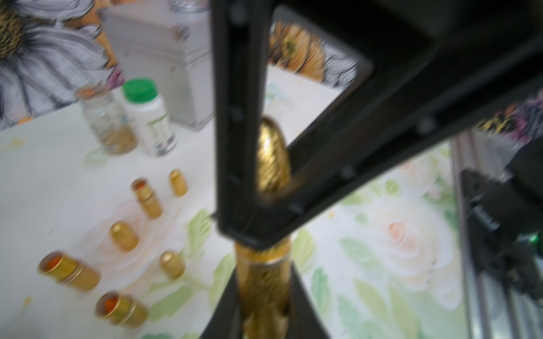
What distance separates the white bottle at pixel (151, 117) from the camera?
Seen from the camera, the white bottle at pixel (151, 117) lies at a depth of 279 mm.
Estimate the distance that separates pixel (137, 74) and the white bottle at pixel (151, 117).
The distance from pixel (137, 74) to the white bottle at pixel (151, 117) is 127 mm.
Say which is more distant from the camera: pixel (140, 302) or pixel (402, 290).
Between pixel (140, 302) and pixel (402, 290), the more distant from the lens is pixel (402, 290).
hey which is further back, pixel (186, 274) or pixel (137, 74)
Looking at pixel (186, 274) and pixel (137, 74), the one further back is pixel (137, 74).
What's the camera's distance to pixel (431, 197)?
The distance between the camera and pixel (431, 197) comes out to 327 mm.
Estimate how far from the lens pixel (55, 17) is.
Pixel (55, 17) has a depth from the camera of 355 mm.
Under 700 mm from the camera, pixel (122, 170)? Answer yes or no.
Yes.
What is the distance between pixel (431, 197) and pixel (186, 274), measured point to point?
The segment joining pixel (431, 197) and pixel (186, 274) has a length of 397 mm.
